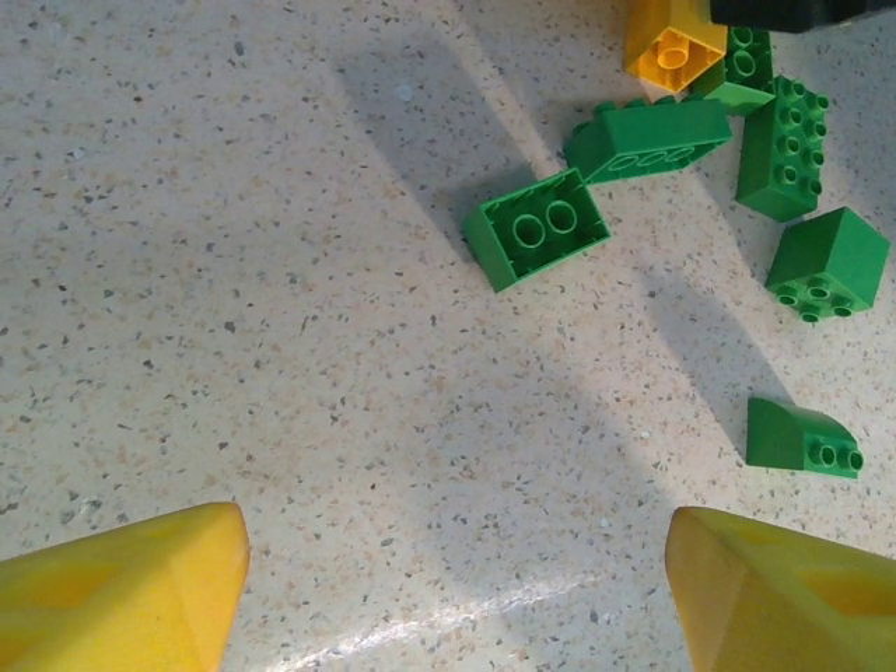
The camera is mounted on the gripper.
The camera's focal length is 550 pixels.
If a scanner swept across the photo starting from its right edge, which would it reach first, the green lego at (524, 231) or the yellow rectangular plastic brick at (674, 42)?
the yellow rectangular plastic brick

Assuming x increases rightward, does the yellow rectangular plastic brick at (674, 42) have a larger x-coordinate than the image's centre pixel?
yes

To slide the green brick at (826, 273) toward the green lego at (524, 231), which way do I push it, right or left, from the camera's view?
left

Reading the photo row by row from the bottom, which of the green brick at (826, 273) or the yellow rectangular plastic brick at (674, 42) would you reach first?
the green brick

